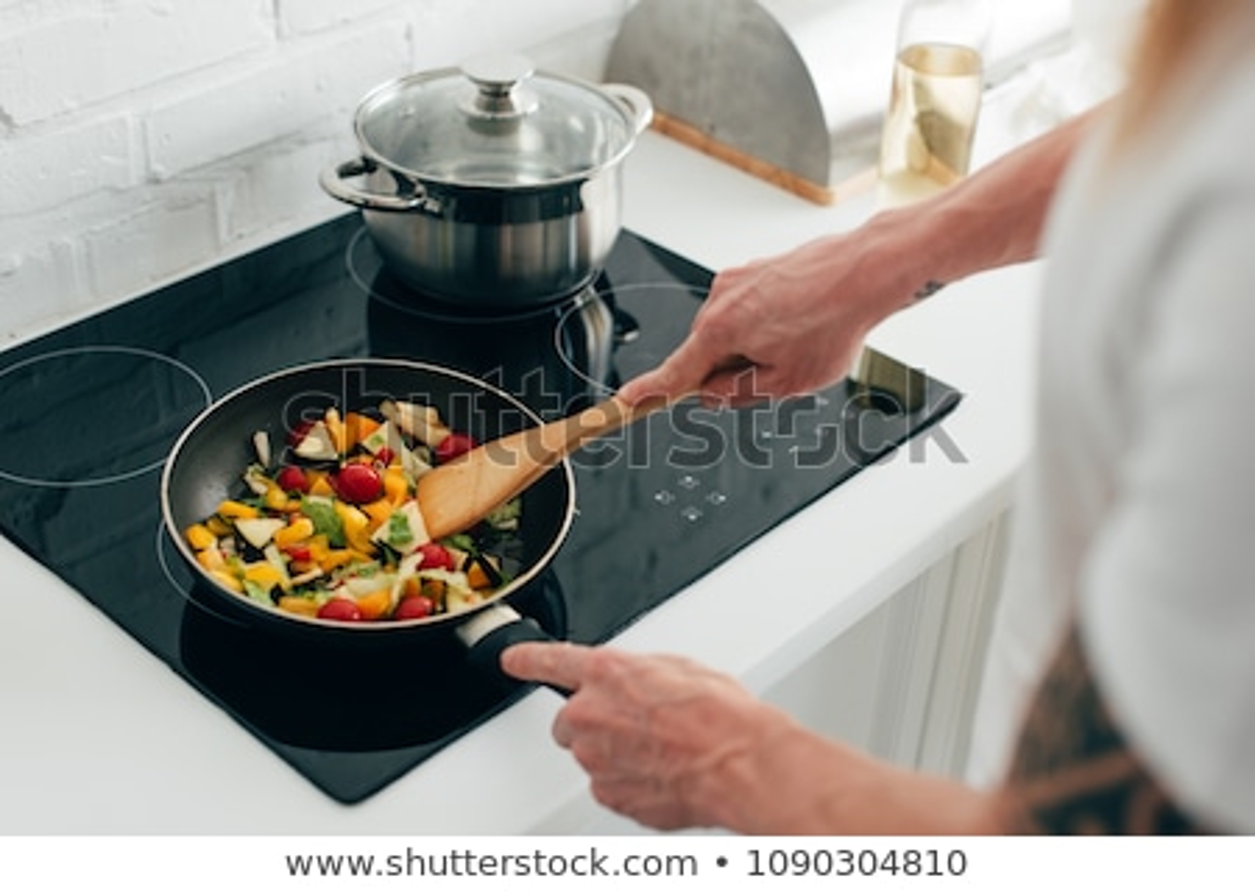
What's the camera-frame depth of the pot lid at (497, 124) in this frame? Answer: 78.2 inches
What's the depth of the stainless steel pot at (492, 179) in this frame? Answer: 78.3 inches
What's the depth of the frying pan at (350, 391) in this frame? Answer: 73.0 inches
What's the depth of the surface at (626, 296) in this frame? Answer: 81.1 inches
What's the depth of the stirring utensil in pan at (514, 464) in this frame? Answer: 69.5 inches
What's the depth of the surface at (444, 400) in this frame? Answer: 73.5 inches
